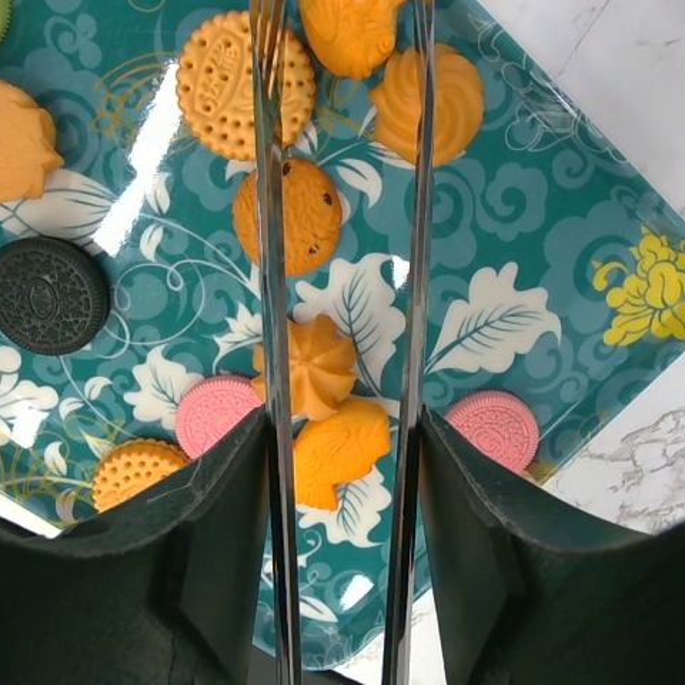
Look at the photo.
Locate the black cookie at (46, 298) first; is the orange cookie at (313, 213) on its left or right side in the image?
A. left B. right
-> B
Is the black cookie at (46, 298) slimmer than 2 centimetres?
A. Yes B. No
-> B
